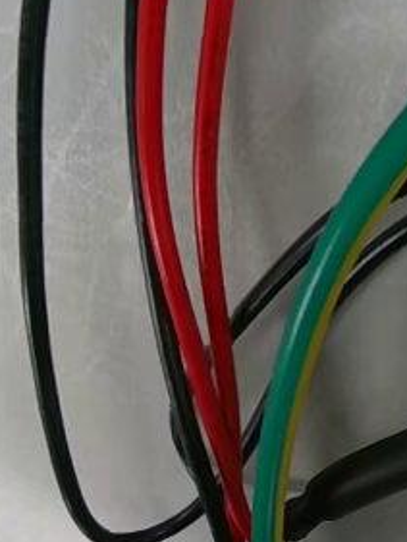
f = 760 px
the camera and pixel <292, 380> less than 40mm apart? Format: JSON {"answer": false}
Please report the distance between the lens and pixel <238, 463>. Measure in mm. Format: JSON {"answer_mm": 105}
how far between pixel <238, 463> and pixel <292, 380>
Measure in mm. Format: JSON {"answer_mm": 23}
